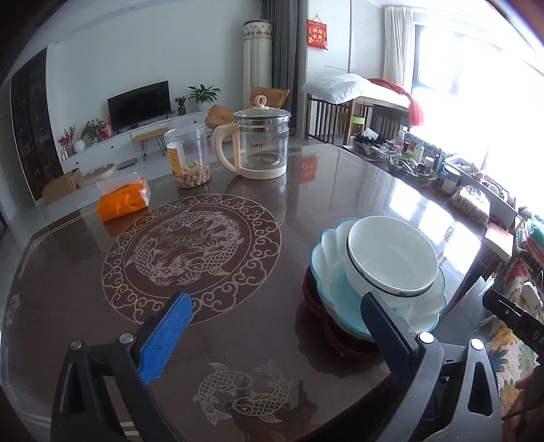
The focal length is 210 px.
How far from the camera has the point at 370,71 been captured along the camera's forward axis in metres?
2.21

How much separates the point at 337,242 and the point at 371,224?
4.8 centimetres

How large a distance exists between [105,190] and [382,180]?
794 mm

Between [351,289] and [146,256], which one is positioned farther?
[146,256]

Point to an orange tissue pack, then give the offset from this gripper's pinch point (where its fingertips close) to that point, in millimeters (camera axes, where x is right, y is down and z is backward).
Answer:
[124, 199], offset (-369, -120, -282)

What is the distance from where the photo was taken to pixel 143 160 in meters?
2.10

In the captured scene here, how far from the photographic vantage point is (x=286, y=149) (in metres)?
0.55

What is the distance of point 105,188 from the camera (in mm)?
387

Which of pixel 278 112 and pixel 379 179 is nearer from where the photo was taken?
pixel 278 112

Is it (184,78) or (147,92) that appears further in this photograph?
(184,78)

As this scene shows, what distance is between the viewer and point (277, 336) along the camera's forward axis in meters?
0.24

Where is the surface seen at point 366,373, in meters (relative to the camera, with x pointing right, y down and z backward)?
(0.111, 0.171, -0.197)

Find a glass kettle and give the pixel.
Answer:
(260, 143)

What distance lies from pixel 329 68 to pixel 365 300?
2902 millimetres

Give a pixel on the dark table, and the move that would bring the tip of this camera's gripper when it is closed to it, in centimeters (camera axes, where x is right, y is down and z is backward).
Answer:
(211, 306), offset (-8.9, 6.6, -14.0)

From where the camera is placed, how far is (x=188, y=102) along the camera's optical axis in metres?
2.21

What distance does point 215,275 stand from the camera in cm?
31.2

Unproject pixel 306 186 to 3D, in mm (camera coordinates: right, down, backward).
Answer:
(79, -123, -528)

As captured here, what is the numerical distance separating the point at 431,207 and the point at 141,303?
2.358 feet

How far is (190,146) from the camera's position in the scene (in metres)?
0.46

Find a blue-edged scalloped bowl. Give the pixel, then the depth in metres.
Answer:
(332, 289), 0.210 metres
